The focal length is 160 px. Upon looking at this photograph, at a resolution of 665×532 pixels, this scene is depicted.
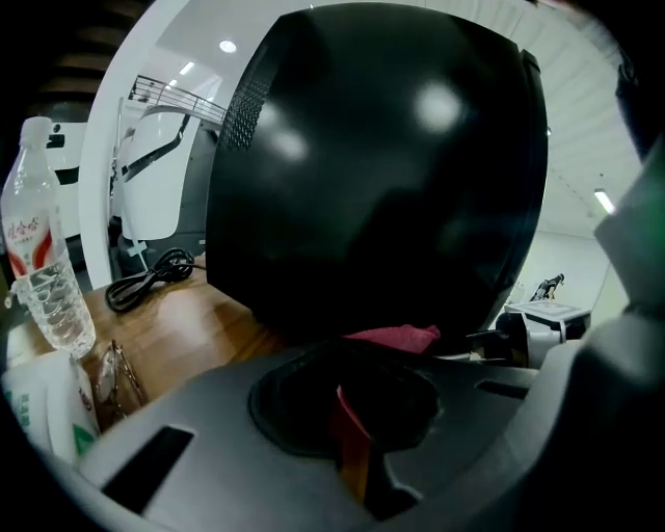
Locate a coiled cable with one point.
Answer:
(147, 284)

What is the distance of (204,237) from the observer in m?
0.953

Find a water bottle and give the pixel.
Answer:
(42, 259)
